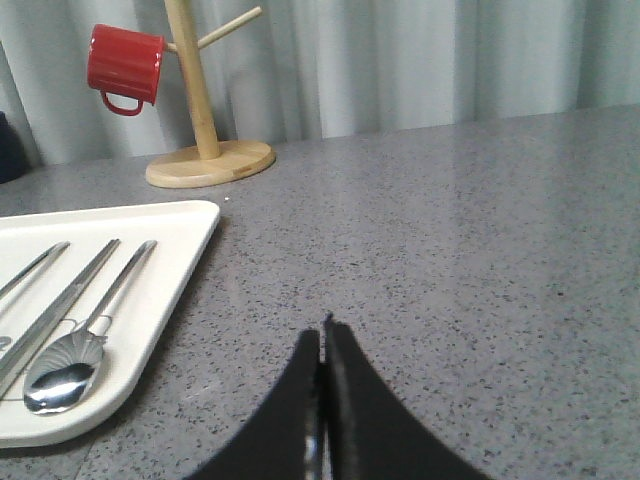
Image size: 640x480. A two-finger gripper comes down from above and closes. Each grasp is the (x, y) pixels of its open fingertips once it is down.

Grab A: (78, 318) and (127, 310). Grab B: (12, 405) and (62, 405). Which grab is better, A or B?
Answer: A

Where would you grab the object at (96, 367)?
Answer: [[85, 312], [126, 309]]

